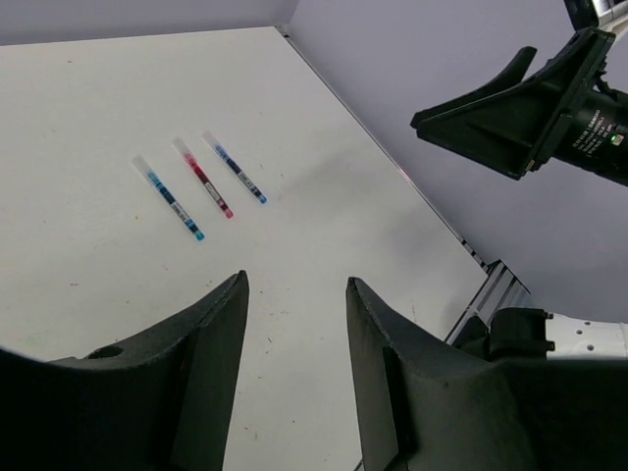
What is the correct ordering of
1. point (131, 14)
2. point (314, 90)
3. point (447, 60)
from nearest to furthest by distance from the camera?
point (131, 14) → point (447, 60) → point (314, 90)

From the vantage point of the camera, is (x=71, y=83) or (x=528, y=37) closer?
(x=71, y=83)

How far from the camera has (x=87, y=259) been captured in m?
0.421

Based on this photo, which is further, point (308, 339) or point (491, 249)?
point (491, 249)

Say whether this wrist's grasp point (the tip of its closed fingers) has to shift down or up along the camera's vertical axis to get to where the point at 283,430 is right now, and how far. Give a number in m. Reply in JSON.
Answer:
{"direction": "down", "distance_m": 0.201}

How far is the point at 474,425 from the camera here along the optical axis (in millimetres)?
45

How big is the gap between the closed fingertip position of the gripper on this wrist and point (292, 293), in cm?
38.3

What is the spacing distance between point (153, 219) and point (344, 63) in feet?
1.879

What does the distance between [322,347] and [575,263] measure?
0.533 meters

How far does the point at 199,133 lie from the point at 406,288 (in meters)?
0.412

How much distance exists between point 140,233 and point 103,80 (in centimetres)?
25.3

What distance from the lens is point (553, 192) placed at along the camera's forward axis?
2.249ft

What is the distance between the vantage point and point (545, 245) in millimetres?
735

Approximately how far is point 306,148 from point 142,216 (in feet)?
1.047

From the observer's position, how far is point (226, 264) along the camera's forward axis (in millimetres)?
500

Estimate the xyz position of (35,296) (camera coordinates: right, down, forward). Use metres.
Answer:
(-0.278, 0.059, 0.381)

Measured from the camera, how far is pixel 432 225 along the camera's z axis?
758 millimetres

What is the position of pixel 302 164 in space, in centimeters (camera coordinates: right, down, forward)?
(-1.7, -12.7, 66.2)

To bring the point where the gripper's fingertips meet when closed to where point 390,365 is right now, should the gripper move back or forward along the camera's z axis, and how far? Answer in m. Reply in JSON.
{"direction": "back", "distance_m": 0.074}

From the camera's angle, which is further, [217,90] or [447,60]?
[447,60]

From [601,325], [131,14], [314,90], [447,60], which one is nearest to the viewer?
[601,325]

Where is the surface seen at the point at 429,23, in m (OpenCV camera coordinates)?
(0.214, -0.394, 0.697)

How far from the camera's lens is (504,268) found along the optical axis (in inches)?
31.50

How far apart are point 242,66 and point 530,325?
0.640m

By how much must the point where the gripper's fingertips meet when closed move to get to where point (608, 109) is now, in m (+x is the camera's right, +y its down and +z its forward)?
(0.221, -0.111, 0.126)

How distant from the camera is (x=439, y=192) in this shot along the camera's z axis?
2.714ft

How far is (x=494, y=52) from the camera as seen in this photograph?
652mm
